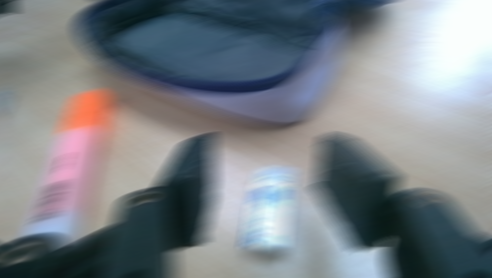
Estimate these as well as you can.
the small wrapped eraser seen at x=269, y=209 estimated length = 4.3 cm
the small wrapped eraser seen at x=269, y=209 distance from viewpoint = 12.4 cm
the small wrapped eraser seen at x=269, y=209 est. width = 1.7 cm
